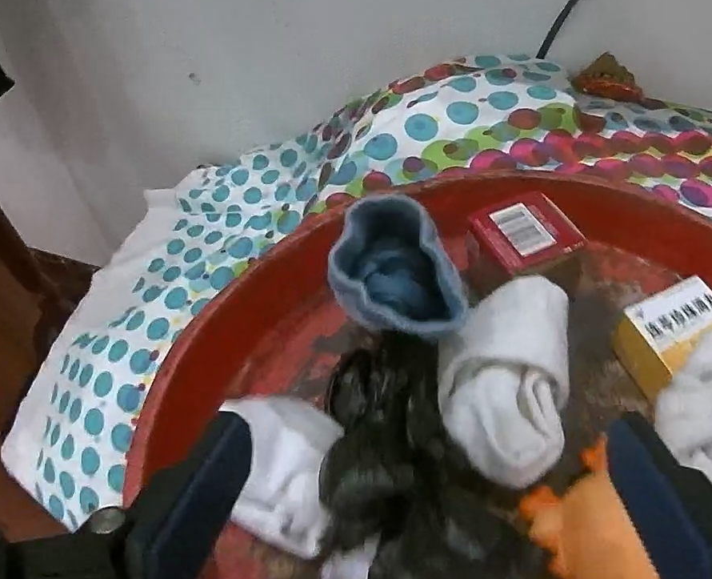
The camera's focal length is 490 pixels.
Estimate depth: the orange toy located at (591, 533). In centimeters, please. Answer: 13.2
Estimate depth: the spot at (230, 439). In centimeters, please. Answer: 9.6
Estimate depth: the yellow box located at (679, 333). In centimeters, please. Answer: 18.3
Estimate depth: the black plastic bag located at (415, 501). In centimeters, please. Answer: 14.6
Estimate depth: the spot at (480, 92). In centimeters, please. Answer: 36.7
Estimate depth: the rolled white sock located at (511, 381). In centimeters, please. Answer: 17.0
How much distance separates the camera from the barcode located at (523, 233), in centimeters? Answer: 22.2
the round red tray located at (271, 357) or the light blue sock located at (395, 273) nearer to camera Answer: light blue sock
